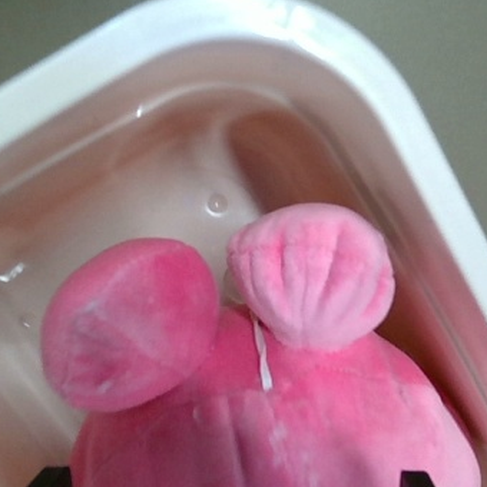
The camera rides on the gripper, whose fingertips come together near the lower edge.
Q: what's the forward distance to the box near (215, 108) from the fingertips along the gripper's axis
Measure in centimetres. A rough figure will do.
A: 6
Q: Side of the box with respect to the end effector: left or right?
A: left
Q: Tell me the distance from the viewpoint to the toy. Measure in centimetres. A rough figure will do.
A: 18
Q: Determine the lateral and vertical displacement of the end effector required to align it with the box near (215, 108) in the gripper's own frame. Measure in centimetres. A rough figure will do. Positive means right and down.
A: -1, -12
